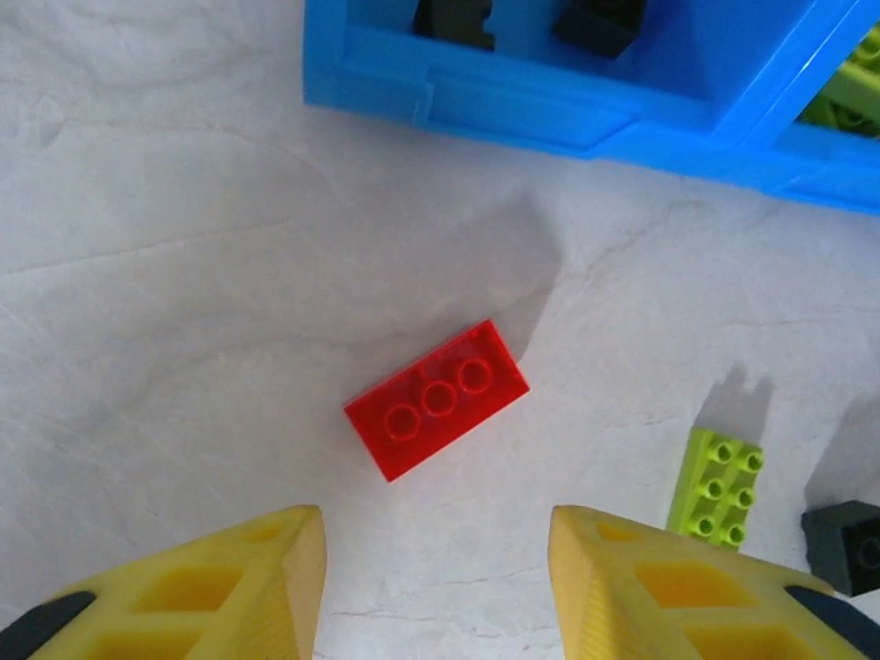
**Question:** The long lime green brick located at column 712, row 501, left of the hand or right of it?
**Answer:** Right, as far as I can tell.

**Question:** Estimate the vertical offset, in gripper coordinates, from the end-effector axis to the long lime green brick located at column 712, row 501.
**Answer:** You'd move 0.098 metres down.

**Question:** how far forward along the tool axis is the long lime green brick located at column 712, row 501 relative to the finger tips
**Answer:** Roughly 0.110 metres.

